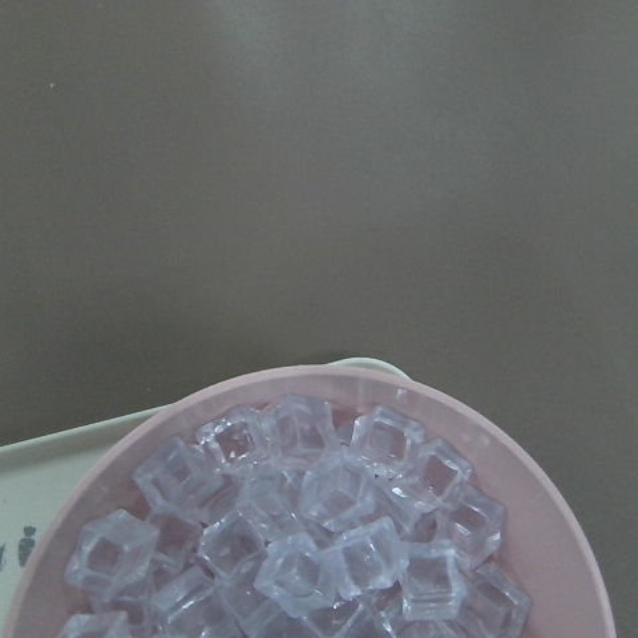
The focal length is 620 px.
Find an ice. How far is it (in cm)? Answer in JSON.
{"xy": [114, 548], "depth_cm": 21.5}
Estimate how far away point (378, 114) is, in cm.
34.8
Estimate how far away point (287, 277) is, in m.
0.323
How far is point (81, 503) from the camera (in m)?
0.200
